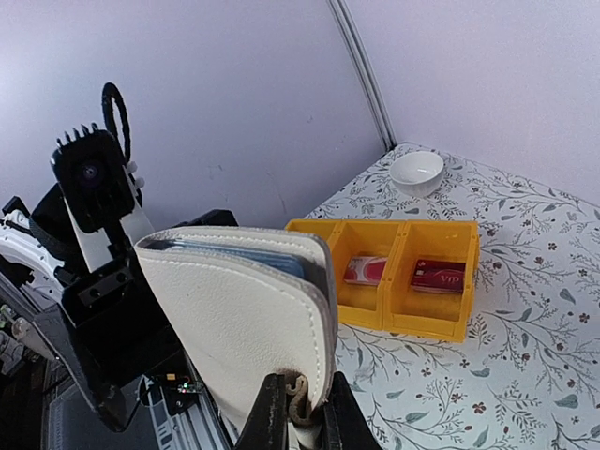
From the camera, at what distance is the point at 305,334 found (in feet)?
0.248

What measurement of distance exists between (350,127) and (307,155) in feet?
0.474

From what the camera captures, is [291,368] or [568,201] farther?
[568,201]

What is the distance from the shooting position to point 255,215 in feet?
2.558

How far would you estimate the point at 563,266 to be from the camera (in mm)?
381

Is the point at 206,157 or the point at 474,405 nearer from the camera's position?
the point at 474,405

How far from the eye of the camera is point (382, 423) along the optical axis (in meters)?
0.356

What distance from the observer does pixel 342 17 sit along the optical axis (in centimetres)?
66.2

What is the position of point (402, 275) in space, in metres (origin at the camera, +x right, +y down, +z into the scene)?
(0.153, 0.078, 0.462)

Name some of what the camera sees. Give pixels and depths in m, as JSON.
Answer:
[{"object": "dark red card", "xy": [440, 276], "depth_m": 0.468}, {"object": "yellow bins", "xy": [441, 323], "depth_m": 0.386}, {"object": "white bowl", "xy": [417, 171], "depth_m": 0.664}]

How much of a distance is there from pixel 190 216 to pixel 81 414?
585 millimetres

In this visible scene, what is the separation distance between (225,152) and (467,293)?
558 mm

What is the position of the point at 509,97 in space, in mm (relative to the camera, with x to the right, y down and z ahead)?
(378, -229, 464)

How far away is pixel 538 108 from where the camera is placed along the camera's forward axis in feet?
1.392

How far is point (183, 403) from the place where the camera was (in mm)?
486

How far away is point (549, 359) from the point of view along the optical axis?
1.000ft

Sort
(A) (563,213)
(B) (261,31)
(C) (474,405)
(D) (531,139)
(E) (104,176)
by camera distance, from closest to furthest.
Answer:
(E) (104,176), (C) (474,405), (A) (563,213), (D) (531,139), (B) (261,31)

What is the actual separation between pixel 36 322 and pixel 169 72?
0.585 metres
